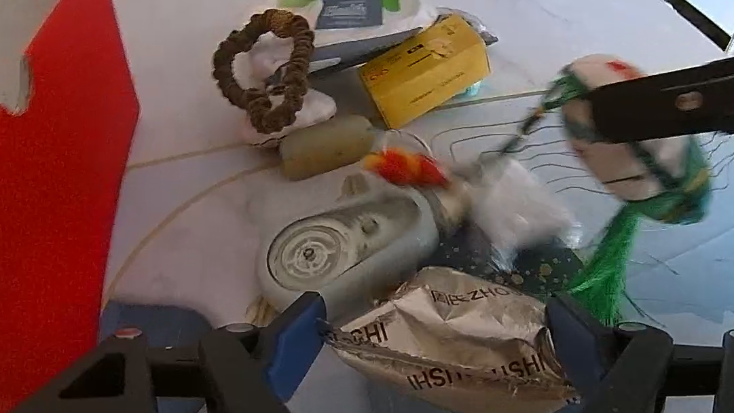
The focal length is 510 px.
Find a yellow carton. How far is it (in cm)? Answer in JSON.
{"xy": [443, 59], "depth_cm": 27.9}
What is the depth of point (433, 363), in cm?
13.7
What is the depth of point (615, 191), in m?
0.166
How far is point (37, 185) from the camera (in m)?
0.144
